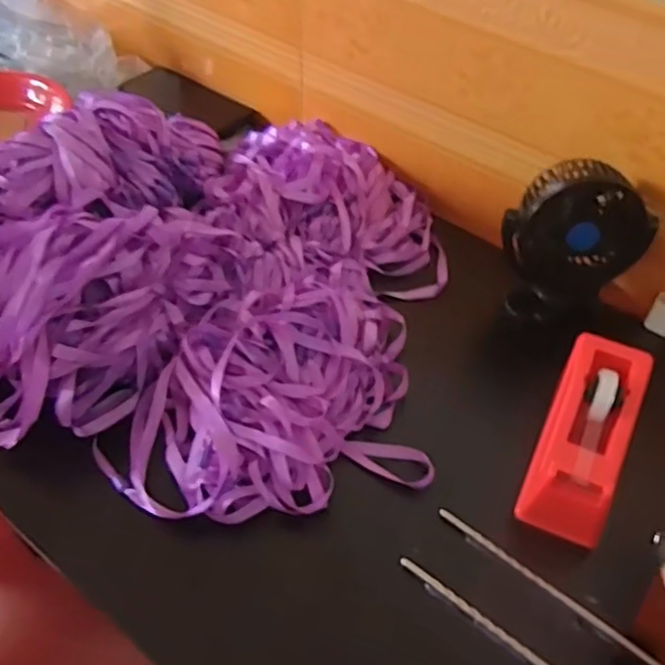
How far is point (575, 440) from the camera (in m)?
0.467
